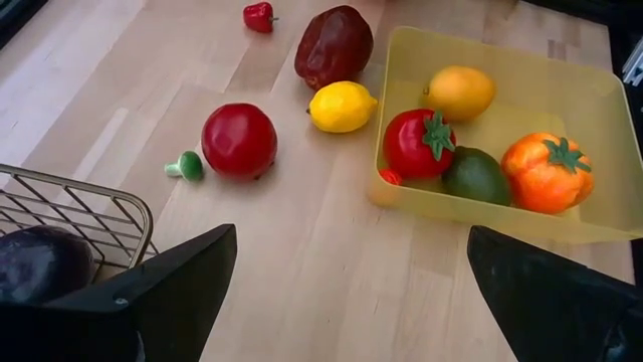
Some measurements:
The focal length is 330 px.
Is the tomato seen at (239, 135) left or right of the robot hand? Horizontally, the tomato seen at (239, 135) is offset from the gripper to the left.
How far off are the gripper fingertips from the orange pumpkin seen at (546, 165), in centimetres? The orange pumpkin seen at (546, 165) lies roughly 27.6 cm from the fingertips.
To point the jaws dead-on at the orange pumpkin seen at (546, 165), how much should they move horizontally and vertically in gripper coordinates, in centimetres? To line the gripper up with the orange pumpkin seen at (546, 165) in its own frame, it should move 19.5 cm right and 3.0 cm down.
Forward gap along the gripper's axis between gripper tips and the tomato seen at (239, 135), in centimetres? Depth-wise, along the approach, the tomato seen at (239, 135) lies in front of the fingers by 18.2 cm.
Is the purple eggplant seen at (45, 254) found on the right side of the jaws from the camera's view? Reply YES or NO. NO
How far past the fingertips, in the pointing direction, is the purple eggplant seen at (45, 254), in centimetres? Moving straight along its axis, the tool tip reaches the level of the purple eggplant seen at (45, 254) after 8.8 cm.
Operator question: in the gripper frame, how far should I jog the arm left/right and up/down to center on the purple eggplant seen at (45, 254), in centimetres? The sideways and vertical offset from the gripper's axis to the purple eggplant seen at (45, 254) is 19.6 cm left and 6.2 cm down.
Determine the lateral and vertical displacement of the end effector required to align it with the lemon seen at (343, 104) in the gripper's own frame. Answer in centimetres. The alignment correction needed for the lemon seen at (343, 104) in the tool frame is 0.7 cm right and 2.0 cm up.
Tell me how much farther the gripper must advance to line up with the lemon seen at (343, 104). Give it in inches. The forward distance from the fingertips along the approach axis to the lemon seen at (343, 104) is 9.1 in.
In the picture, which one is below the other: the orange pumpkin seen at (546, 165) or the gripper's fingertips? In the picture, the gripper's fingertips are below the orange pumpkin seen at (546, 165).
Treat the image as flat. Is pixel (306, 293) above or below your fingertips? In the image, pixel (306, 293) is below the fingertips.
